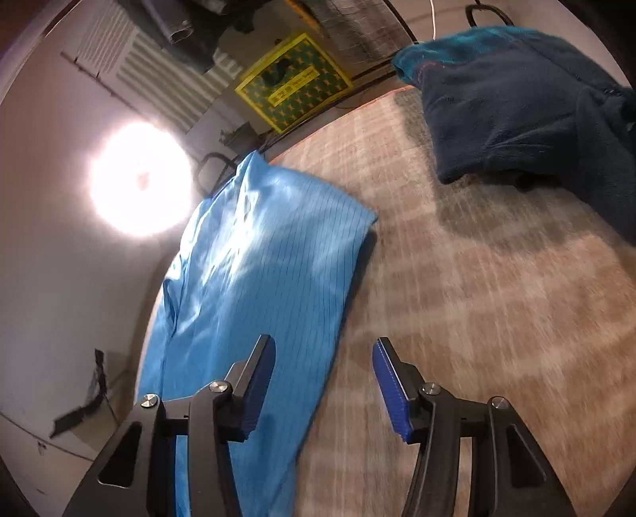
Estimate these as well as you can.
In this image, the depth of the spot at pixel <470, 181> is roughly 6 in.
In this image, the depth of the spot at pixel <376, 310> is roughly 6 in.
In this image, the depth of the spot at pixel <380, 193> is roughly 8 in.
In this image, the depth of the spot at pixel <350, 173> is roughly 9 in.
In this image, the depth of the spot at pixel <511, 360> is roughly 3 in.
